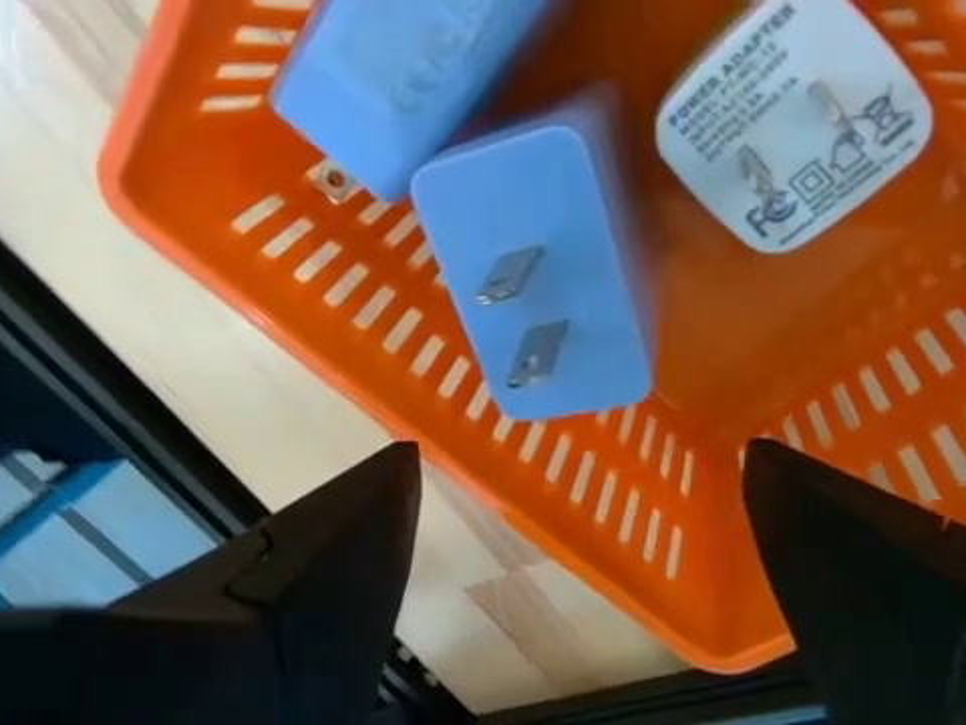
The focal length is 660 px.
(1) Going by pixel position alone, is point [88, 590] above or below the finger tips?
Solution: Below.
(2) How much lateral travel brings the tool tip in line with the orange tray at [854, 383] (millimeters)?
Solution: 65 millimeters right.
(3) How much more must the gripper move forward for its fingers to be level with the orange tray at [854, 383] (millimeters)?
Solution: 43 millimeters.
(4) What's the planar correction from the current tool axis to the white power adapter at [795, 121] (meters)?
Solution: 0.035 meters right, then 0.054 meters up.
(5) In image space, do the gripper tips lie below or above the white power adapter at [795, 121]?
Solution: Below.
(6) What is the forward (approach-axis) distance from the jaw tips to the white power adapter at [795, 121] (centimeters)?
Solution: 2.3 centimeters.
